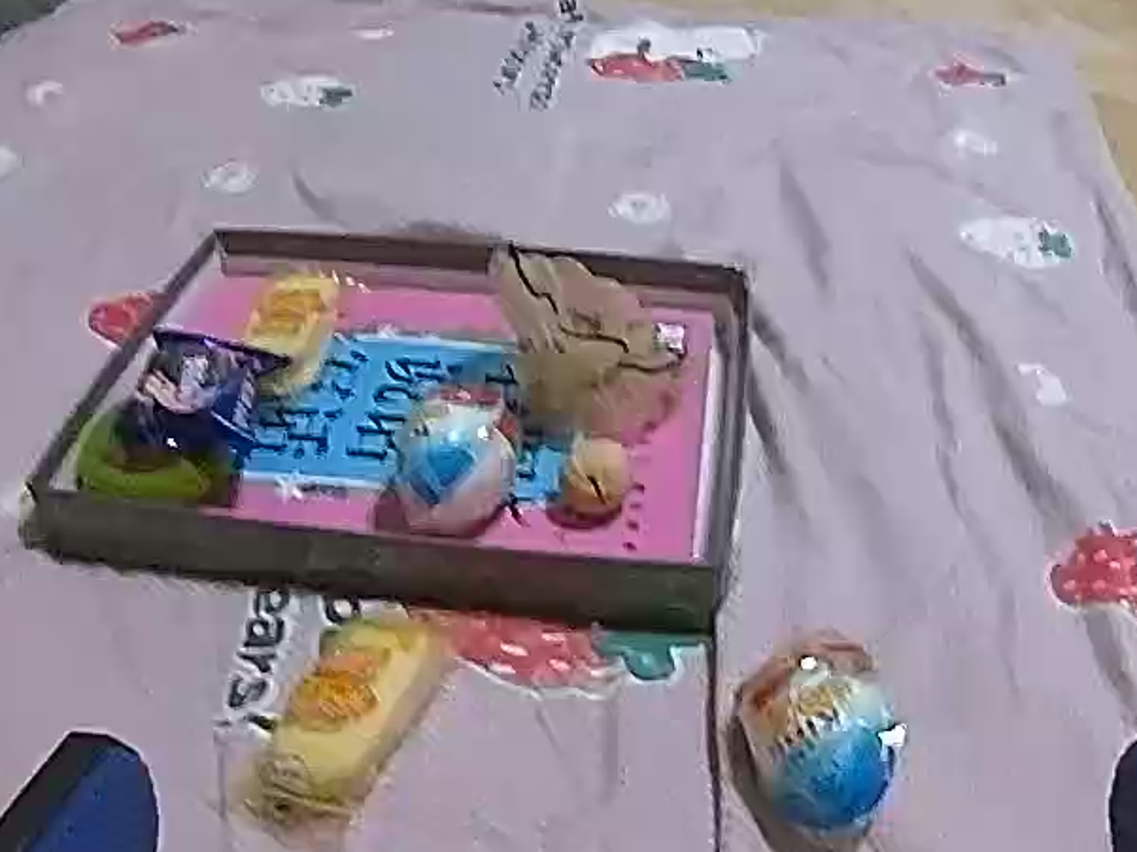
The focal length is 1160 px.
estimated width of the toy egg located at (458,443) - 50 millimeters
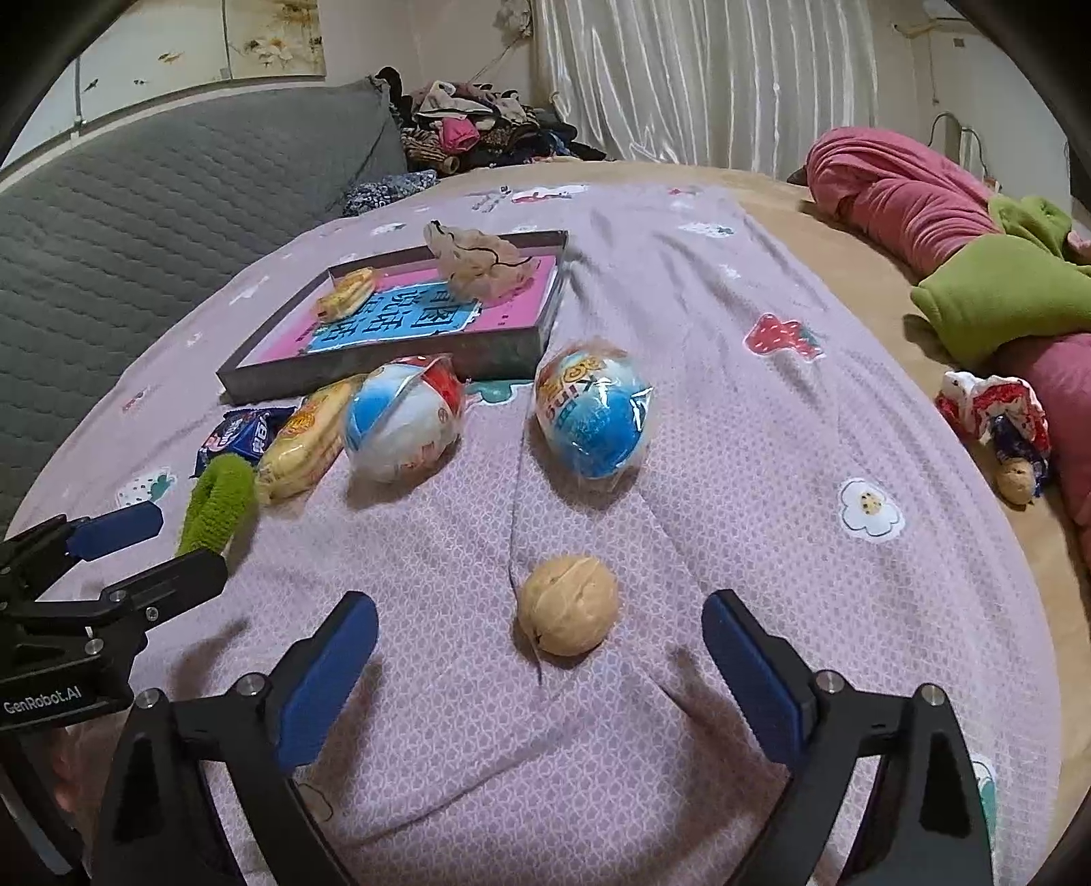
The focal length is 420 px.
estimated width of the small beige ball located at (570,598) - 33 millimeters
